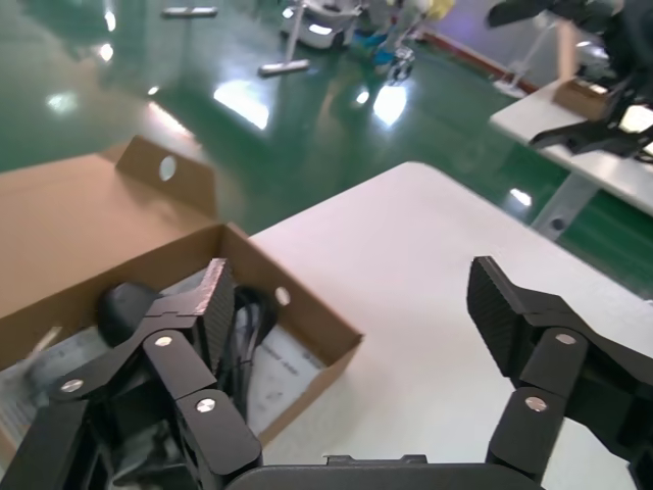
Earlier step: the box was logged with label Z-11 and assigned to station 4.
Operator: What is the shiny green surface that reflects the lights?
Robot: The floor
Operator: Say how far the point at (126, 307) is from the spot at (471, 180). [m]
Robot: 2.51 m.
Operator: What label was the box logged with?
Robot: Z-11
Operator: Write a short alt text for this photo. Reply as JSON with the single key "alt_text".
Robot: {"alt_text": "A black robot gripper reaching over a white table, with one jaw above an open cardboard box holding dark items."}
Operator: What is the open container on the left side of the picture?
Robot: It is an open brown cardboard box.
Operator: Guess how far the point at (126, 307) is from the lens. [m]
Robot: 0.34 m.
